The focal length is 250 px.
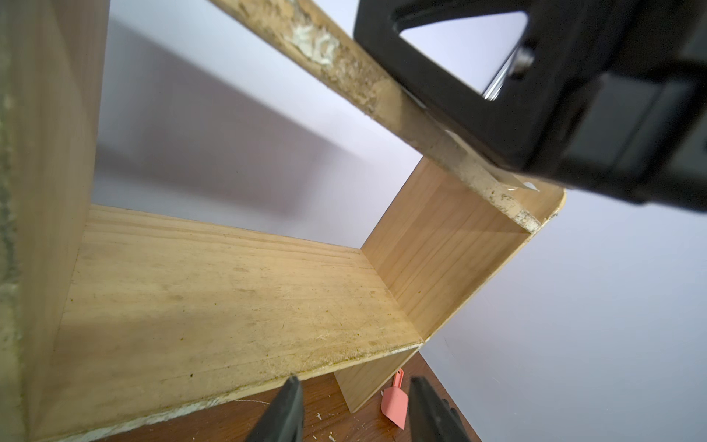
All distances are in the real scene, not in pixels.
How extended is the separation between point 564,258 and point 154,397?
2.332ft

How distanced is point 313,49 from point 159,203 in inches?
18.58

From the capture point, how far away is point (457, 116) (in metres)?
0.088

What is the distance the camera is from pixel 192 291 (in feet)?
0.745

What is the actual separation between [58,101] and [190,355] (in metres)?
0.163

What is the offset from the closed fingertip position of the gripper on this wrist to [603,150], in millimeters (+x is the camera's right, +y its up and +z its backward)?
(56, 70, 39)

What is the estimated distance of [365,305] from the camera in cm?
35.7

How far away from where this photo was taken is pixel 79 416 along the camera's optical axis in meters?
0.137

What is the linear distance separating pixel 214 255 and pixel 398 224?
27.6 centimetres

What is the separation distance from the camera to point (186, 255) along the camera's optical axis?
0.828 feet

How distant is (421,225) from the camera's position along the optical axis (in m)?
0.390

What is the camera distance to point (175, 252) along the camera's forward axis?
9.72 inches

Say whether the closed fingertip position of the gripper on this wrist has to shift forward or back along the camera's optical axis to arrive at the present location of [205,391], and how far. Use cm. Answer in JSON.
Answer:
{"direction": "forward", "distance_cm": 8.2}

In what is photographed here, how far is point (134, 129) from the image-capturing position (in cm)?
34.8

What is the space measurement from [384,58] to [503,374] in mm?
725

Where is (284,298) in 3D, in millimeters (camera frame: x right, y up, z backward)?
(-79, -62, -280)

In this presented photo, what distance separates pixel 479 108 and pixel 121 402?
0.778 ft

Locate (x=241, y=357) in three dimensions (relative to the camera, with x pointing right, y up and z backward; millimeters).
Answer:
(-95, -92, -208)

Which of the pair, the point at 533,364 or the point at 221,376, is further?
the point at 533,364

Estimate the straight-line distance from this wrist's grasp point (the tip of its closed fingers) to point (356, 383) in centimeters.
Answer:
40.6

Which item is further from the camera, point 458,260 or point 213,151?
point 213,151

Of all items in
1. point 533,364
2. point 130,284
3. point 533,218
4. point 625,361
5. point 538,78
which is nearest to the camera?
point 538,78

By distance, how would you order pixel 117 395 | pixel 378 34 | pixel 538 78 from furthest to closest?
pixel 117 395, pixel 378 34, pixel 538 78

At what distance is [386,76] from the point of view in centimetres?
8.9

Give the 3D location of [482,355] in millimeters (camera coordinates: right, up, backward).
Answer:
(332, -278, -641)

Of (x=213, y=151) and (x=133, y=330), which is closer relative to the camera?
(x=133, y=330)

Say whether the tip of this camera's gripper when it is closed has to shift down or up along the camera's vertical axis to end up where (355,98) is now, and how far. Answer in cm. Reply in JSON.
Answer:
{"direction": "up", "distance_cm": 9.7}
